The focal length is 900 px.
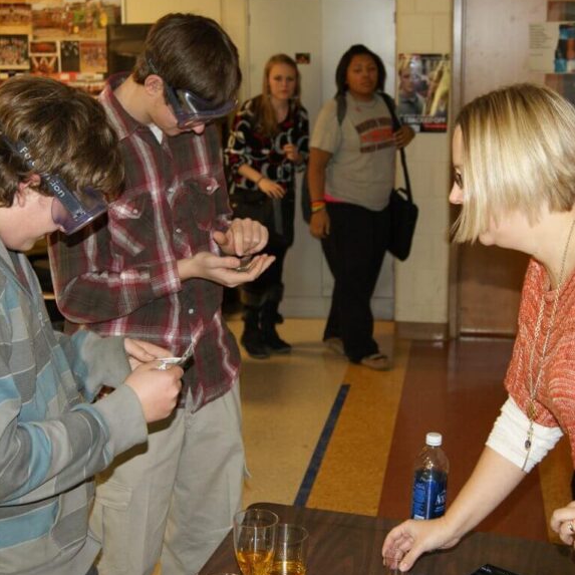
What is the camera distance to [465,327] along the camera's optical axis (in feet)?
19.6

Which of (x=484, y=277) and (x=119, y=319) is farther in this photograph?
(x=484, y=277)

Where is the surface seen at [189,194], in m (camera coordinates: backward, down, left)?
(-2.27, -0.24, 0.25)

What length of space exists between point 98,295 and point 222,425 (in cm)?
48

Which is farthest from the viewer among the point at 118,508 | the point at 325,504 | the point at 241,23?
the point at 241,23

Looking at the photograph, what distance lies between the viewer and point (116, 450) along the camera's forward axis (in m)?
1.55

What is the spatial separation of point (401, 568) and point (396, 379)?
3.54 m

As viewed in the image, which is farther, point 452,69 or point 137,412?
point 452,69

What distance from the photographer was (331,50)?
20.0ft

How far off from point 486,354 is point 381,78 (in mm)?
1801

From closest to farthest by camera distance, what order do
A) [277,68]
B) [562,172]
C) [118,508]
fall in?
[562,172] < [118,508] < [277,68]

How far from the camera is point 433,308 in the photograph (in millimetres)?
5869

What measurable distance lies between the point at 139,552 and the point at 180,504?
21 cm

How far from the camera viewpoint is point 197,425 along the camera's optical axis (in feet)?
7.43

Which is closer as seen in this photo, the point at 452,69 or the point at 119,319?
the point at 119,319

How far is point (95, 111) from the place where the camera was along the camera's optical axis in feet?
5.12

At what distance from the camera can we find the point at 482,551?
162 cm

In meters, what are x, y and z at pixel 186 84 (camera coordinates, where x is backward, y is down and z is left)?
(-2.04, -0.46, 0.23)

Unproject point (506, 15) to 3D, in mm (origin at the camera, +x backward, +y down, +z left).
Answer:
(-5558, -1682, -1353)

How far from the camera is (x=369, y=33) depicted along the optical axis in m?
6.02

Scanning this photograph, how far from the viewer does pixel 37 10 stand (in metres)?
6.46

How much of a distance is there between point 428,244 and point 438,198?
303 millimetres

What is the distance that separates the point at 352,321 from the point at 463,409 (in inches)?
38.0
